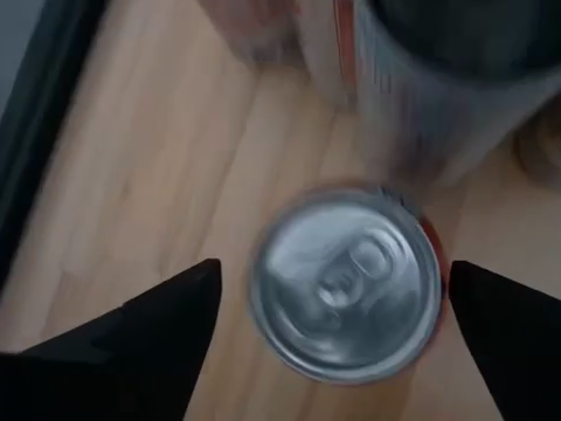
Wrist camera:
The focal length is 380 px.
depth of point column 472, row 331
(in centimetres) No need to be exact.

9 centimetres

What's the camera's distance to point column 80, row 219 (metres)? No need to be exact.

0.26 metres

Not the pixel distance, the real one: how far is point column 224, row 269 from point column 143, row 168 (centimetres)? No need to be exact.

9 centimetres

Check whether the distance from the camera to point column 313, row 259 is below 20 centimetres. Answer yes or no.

yes

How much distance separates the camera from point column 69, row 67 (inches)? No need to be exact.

11 inches

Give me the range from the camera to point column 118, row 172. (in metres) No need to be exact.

0.26 metres

